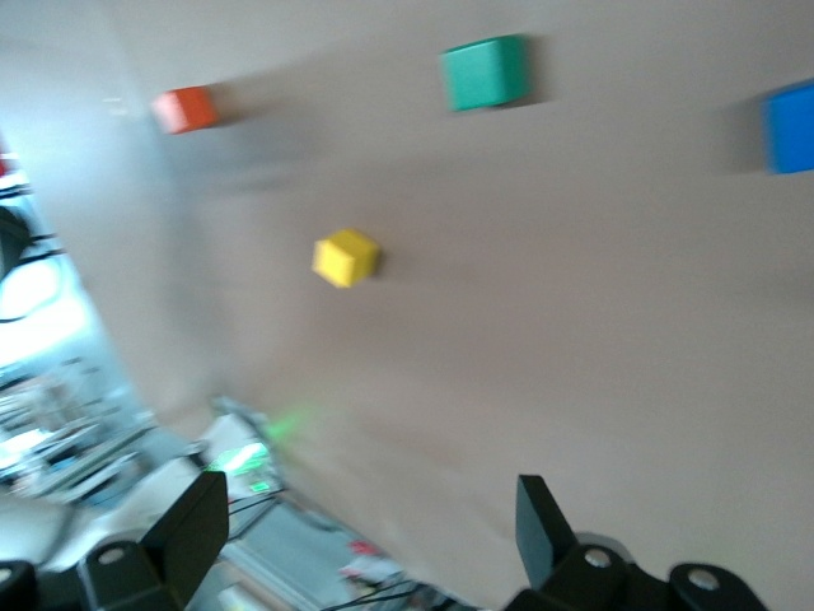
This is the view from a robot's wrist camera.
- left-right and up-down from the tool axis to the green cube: right 73 millimeters, up 220 millimeters
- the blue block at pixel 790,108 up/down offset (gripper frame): up 161 millimeters
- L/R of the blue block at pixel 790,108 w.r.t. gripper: right
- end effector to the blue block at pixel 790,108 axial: 141 millimeters
